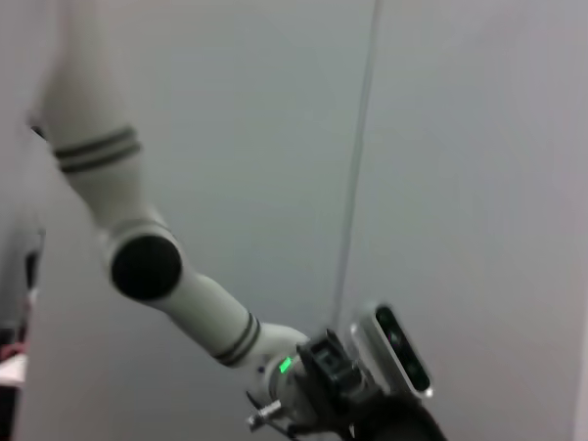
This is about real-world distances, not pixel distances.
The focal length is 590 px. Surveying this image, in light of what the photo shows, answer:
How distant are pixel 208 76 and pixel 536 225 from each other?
0.52 meters

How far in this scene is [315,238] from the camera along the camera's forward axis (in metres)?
0.82

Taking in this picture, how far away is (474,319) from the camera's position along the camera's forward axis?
858mm

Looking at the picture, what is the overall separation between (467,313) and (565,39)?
0.42 m

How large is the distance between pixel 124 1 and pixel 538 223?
650 millimetres

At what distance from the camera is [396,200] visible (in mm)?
837

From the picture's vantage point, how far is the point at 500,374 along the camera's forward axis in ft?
2.83

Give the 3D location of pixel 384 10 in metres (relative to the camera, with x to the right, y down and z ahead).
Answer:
(0.126, -0.291, 0.823)

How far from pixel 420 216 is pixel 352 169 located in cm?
12.0

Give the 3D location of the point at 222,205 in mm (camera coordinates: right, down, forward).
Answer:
(-95, -20, 791)

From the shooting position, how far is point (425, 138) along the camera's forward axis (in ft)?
2.75

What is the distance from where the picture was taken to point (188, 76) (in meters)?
0.78

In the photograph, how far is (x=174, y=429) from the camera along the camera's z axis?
0.77 metres

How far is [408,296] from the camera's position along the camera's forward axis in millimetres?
841

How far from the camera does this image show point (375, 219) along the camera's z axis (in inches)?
32.72

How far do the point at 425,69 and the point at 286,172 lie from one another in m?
0.25

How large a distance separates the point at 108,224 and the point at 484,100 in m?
0.59

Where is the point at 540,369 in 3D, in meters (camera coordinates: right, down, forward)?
(0.363, 0.219, 0.874)
